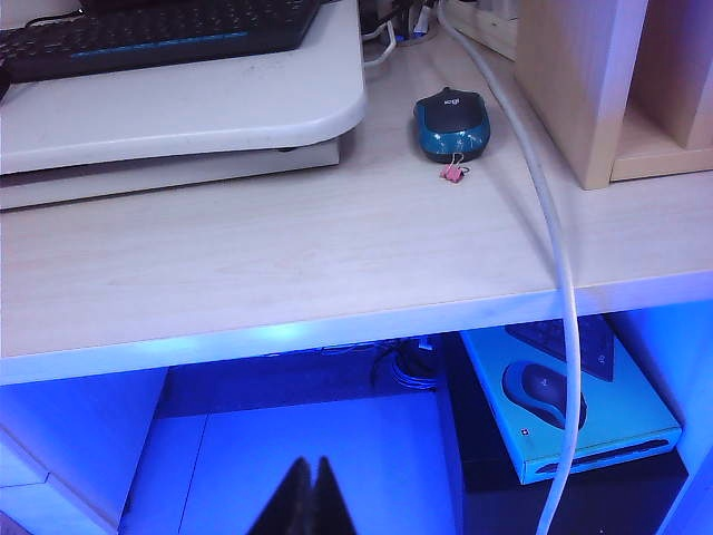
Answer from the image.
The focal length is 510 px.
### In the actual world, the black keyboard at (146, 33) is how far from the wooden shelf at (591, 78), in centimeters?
Around 40.1 cm, point to point.

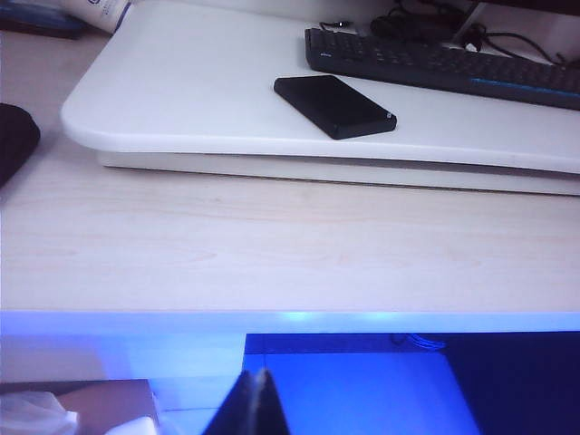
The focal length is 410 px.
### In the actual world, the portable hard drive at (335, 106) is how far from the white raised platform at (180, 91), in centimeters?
Around 15.5 cm, point to point.

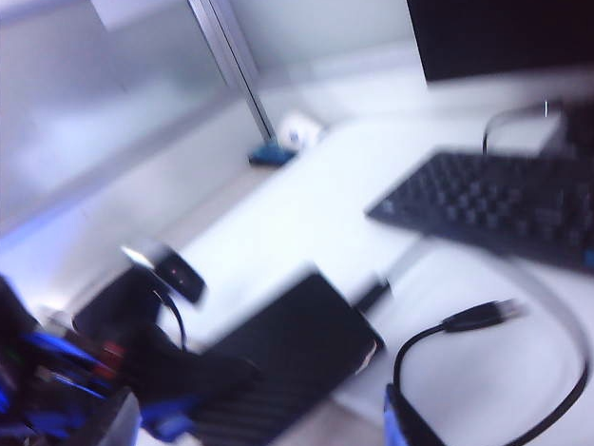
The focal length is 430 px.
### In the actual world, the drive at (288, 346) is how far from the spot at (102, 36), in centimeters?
Around 64.6 cm, point to point.

